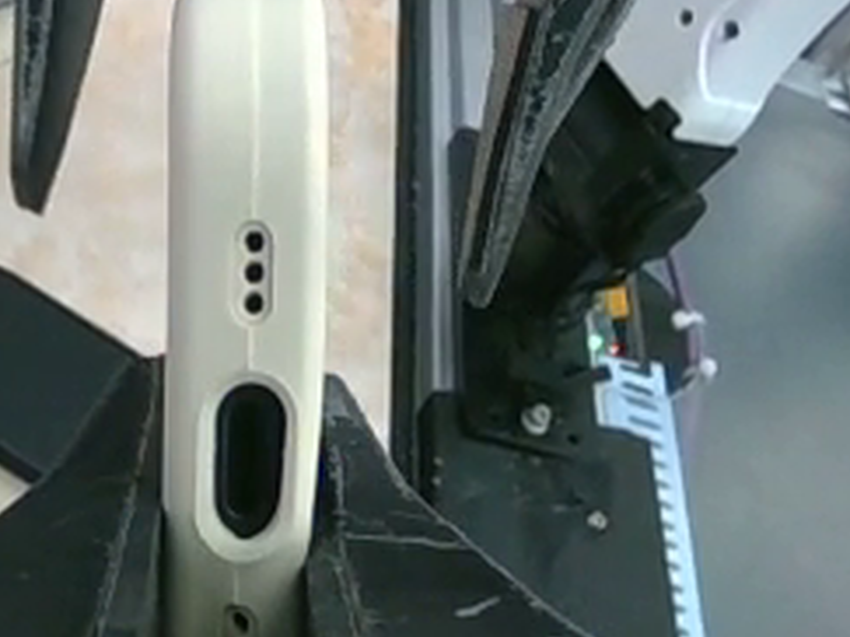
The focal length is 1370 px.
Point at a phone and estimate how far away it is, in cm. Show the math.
Position in the image: (250, 57)
Edges: (167, 436), (317, 439)
Size in pixels = sqrt((317 - 167)^2 + (439 - 436)^2) = 150 px
Physical size: about 1.1 cm
Depth = focal length * physical size / size in pixels = 1370 * 1.1 / 150 = 10.0 cm
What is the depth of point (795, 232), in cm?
80.5
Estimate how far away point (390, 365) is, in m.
0.64
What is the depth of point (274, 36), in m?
0.10
